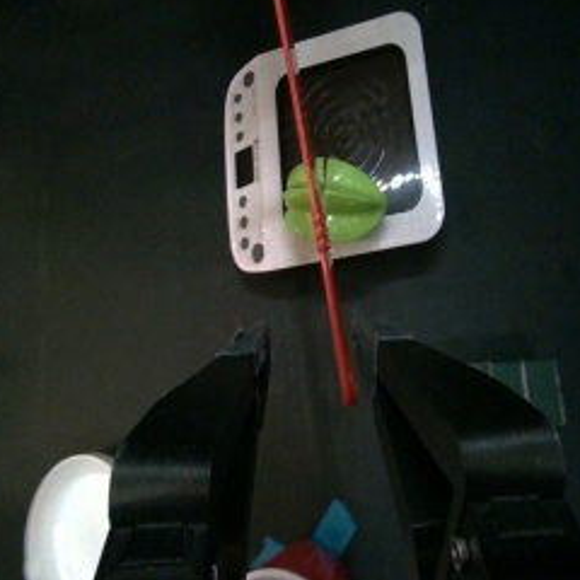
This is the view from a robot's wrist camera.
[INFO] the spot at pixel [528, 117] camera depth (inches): 12
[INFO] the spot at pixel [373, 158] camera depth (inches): 12
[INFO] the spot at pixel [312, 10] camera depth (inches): 14
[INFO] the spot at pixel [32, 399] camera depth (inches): 15
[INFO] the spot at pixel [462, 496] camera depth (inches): 3
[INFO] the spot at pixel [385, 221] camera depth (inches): 11
